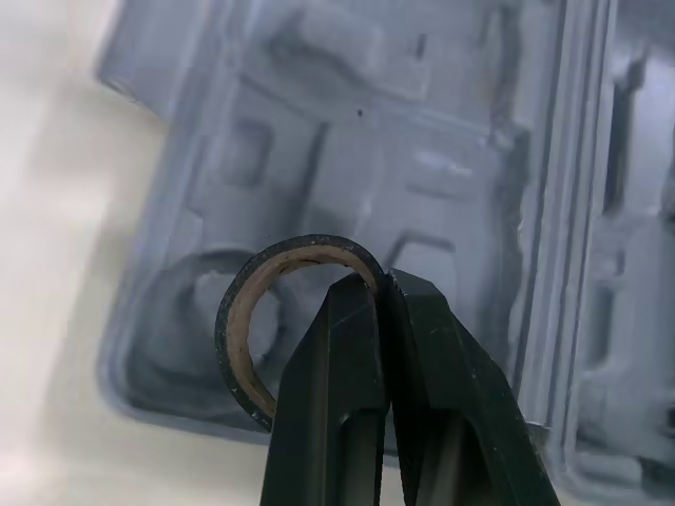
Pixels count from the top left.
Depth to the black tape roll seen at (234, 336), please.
81 mm
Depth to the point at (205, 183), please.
126 mm
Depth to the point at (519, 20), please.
152 mm
